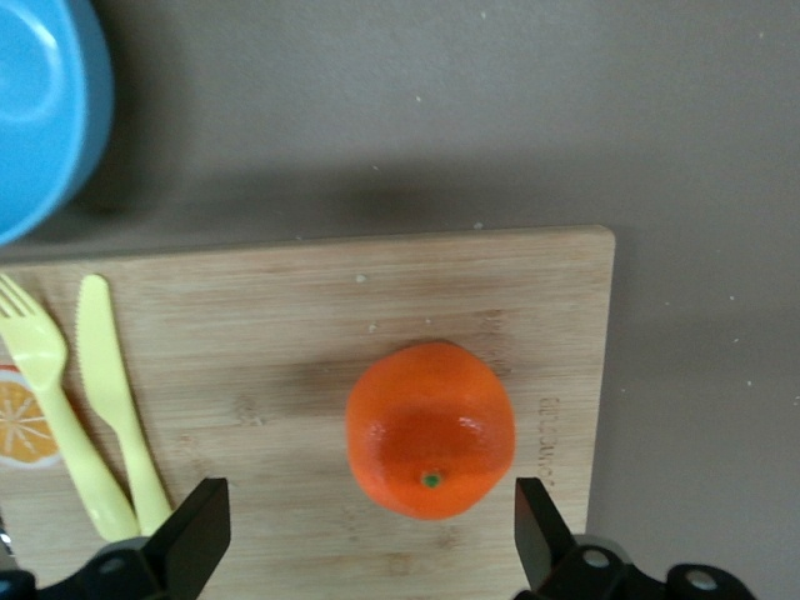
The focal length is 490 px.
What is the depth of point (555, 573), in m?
0.101
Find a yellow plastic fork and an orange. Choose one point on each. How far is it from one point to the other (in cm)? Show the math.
Yellow plastic fork: pixel (49, 400), depth ≈ 22.9 cm
Orange: pixel (430, 428), depth ≈ 18.7 cm
Offset across the image ≈ 18.0 cm
Depth offset = 22.9 − 18.7 = 4.2 cm
Total distance = √(offset across the image² + depth offset²) = √(18.0² + 4.2²) = 18.5 cm
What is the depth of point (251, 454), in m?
0.252
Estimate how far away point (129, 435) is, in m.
0.242
